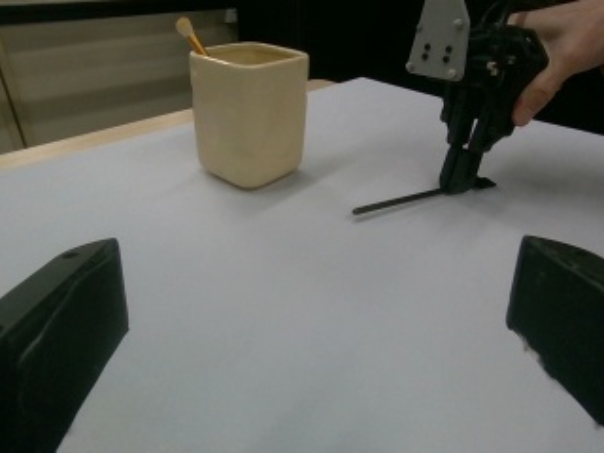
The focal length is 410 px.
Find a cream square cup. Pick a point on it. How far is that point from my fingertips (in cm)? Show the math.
Where the fingertips would meet: at (311, 253), depth ≈ 11.4 cm
Cream square cup: at (250, 80), depth ≈ 31.4 cm
Ahead = object depth − fingertip depth = 31.4 − 11.4 = 20.0 cm
Right of the fingertips ≈ -3.0 cm
Down from the fingertips ≈ -12.0 cm
Total distance = √(ahead² + right² + down²) = √(20.0² + (-3.0)² + (-12.0)²) = 23.5 cm
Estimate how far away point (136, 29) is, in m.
1.468
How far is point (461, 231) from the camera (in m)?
0.329
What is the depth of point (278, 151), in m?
0.367
